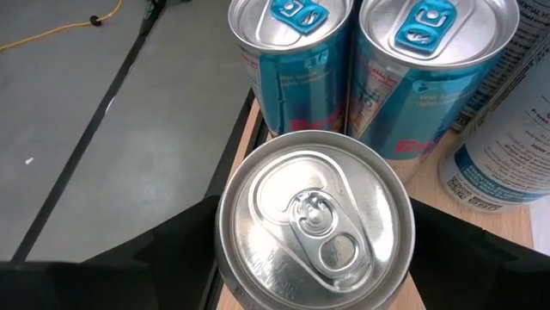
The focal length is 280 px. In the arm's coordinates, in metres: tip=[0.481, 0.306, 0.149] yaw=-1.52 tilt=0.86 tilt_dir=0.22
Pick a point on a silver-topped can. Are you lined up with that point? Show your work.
Silver-topped can: at (315, 226)
Spot straight below the gripper: (303, 206)
Offset right in the image ≈ 0.006 m
Offset up in the image ≈ -0.015 m
Image right, in the arm's axes = (cos(yaw), sin(yaw)) = (cos(-1.52), sin(-1.52)) = (0.051, -0.999)
Image up, in the arm's axes = (-sin(yaw), cos(yaw)) = (0.999, 0.051)
Move = offset right × image right + offset up × image up = 0.006 × (0.051, -0.999) + (-0.015) × (0.999, 0.051) = (-0.015, -0.007) m
Goal = tip + move = (0.481, 0.306) + (-0.015, -0.007) = (0.466, 0.299) m
Length of the move = √((-0.015)² + (-0.007)²) = 0.017 m
Lined up (within 0.02 m)? 0.017 < 0.02, so yes
